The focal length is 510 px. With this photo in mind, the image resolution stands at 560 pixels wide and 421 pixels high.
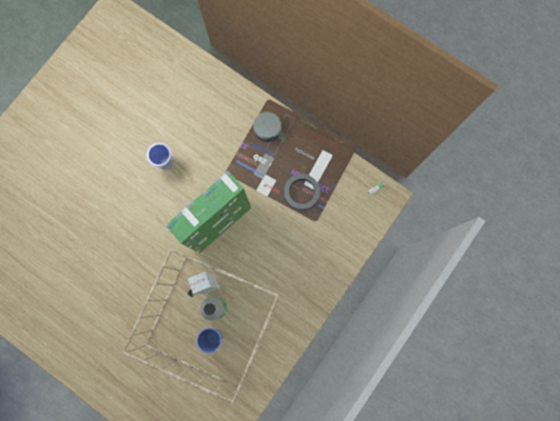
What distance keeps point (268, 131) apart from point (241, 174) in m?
0.15

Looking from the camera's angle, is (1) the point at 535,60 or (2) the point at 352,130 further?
(1) the point at 535,60

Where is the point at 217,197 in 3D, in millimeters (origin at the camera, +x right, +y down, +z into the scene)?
(-151, -31, 1225)

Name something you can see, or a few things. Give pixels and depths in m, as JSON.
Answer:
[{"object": "box", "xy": [210, 213], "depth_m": 1.219}, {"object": "bottle", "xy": [213, 308], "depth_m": 1.316}, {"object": "cup", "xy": [209, 340], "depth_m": 1.432}]

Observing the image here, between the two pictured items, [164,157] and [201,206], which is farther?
[164,157]

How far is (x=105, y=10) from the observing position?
1.61 meters

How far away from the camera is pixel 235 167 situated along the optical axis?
1.52 m

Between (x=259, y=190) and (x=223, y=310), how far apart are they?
0.36 m

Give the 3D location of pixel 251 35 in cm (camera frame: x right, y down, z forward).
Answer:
(-12.0, -73.2, 213.4)

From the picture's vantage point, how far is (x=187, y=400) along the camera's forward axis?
4.624ft

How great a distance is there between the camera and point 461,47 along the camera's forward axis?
2541 mm

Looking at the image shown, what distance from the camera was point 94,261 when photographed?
4.848 ft

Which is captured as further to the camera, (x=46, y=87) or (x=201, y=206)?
(x=46, y=87)

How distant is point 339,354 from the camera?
196.8cm

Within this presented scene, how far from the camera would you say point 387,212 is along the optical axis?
4.891 ft

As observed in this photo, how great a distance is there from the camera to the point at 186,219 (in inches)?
47.93

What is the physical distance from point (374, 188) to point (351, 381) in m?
0.57

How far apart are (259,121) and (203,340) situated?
646 millimetres
